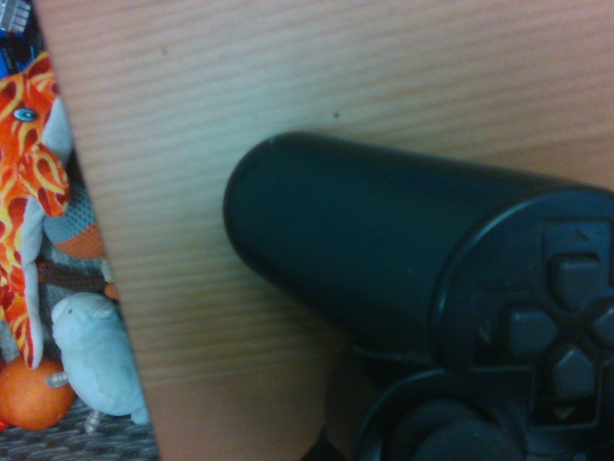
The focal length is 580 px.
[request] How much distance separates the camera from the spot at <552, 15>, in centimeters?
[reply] Roughly 13.4 cm.
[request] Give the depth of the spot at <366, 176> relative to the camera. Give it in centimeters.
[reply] 10.6 cm or so.
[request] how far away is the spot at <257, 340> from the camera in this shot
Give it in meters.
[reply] Approximately 0.148 m.
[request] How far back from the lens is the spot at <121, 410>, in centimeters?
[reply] It's 57.2 cm away.
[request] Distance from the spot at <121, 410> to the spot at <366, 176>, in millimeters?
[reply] Around 539 mm.
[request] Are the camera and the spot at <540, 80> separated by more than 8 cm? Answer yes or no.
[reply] yes
